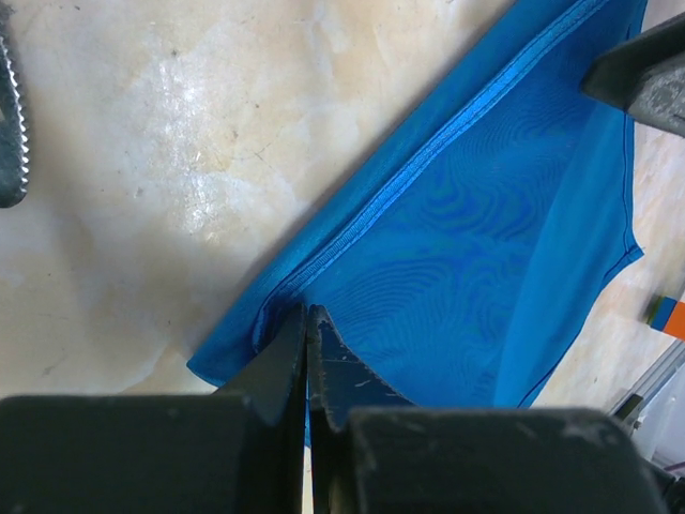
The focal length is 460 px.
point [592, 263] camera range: 12 in.
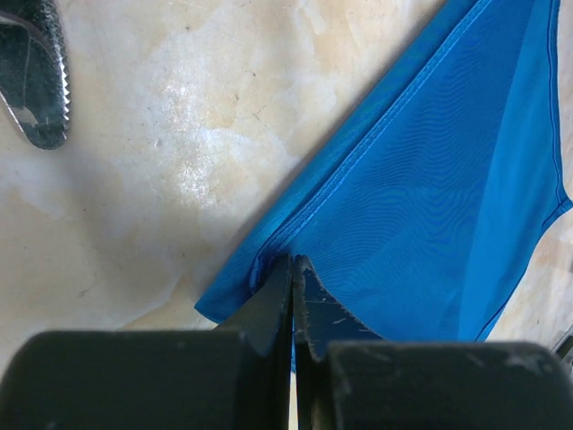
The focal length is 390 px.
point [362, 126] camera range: 6 in.
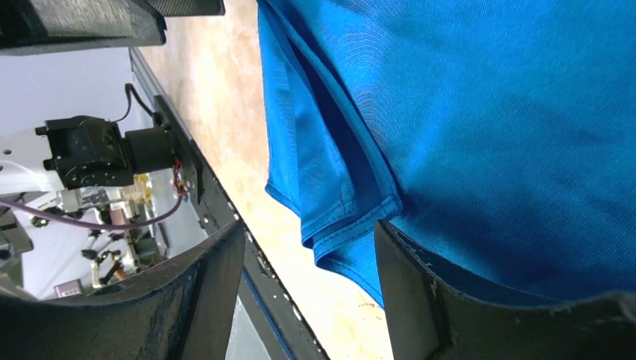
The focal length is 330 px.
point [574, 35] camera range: 3 in.
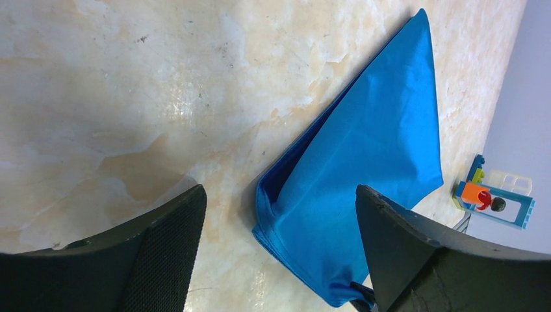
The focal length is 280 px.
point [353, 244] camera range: 11 in.
